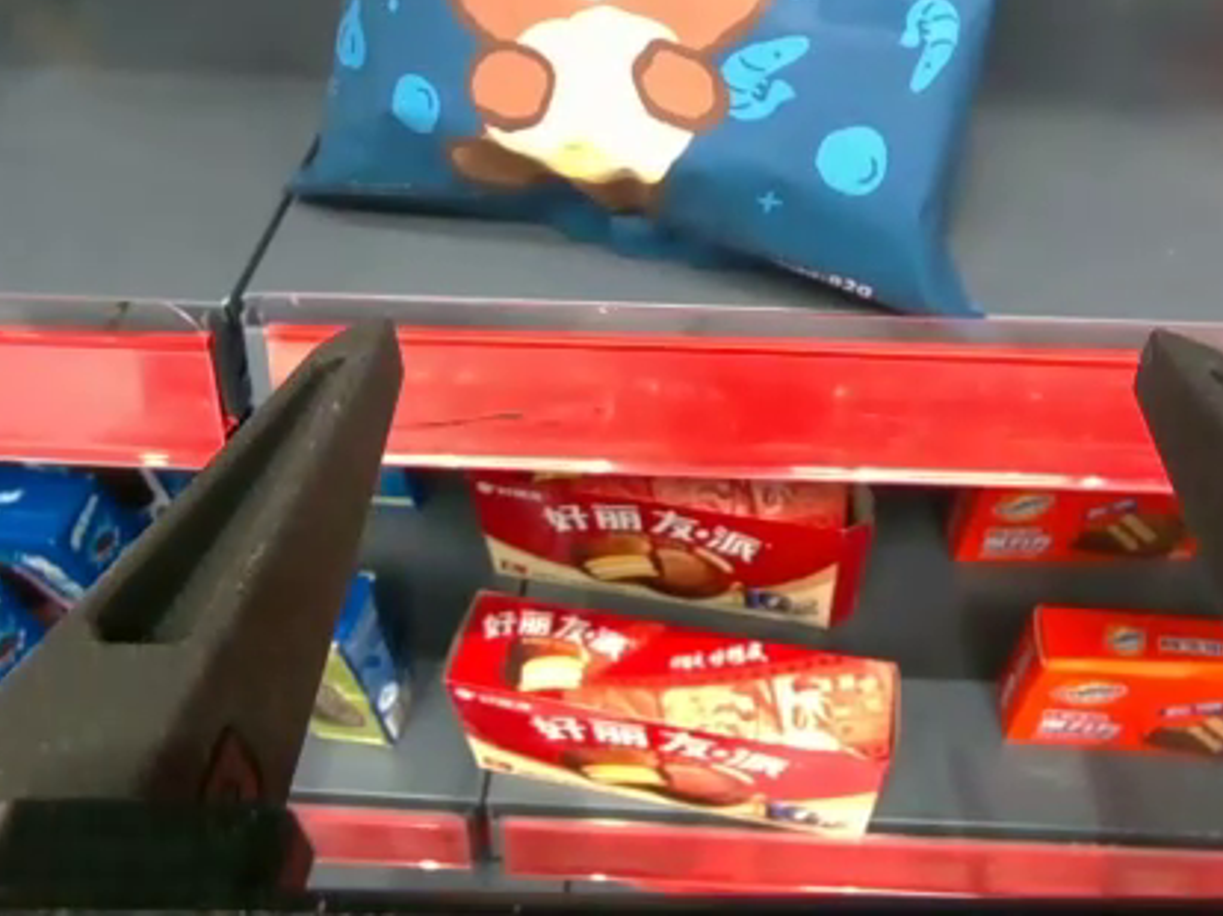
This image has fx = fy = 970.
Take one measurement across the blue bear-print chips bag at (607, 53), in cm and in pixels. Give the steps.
Real size: about 15.4 cm
Endpoints: (338, 32), (971, 83)
Size in the image = sqrt((971 - 338)^2 + (83 - 32)^2) = 635 px
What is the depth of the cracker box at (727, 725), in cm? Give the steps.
Real size: about 22.7 cm
Endpoints: (446, 676), (891, 755)
Size in the image = sqrt((891 - 446)^2 + (755 - 676)^2) = 452 px
Depth = focal length * real size / size in the image = 970 * 22.7 / 452 = 48.7 cm
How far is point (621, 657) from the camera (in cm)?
49.6
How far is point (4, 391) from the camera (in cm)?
26.3
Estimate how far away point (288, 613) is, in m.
0.087
